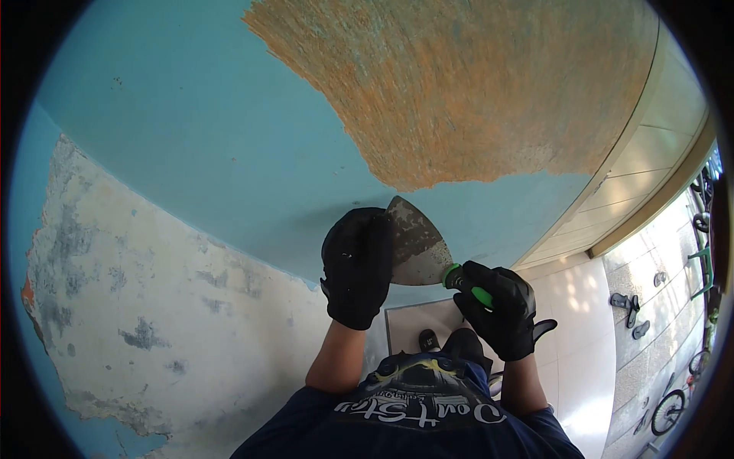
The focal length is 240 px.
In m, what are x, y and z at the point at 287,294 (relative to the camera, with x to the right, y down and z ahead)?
(-0.178, 0.136, 0.484)

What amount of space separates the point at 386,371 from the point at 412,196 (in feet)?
1.215

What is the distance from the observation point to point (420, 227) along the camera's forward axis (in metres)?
0.260

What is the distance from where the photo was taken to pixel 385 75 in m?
0.132

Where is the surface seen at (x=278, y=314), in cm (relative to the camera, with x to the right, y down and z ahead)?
(-18.3, 16.6, 43.4)

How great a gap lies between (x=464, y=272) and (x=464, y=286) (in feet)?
0.063

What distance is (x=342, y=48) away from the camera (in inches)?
4.36

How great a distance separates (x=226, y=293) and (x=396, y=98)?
35.3 cm

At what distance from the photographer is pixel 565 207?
33.0 centimetres

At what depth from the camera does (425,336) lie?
4.208ft

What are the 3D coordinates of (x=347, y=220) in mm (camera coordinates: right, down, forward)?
(-23, -13, 257)

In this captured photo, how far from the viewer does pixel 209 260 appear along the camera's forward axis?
0.966 feet

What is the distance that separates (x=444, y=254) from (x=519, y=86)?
0.197 m

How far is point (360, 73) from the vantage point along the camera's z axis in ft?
0.427

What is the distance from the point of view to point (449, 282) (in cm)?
26.4

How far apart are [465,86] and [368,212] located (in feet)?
0.539

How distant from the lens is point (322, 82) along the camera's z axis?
13.3 cm
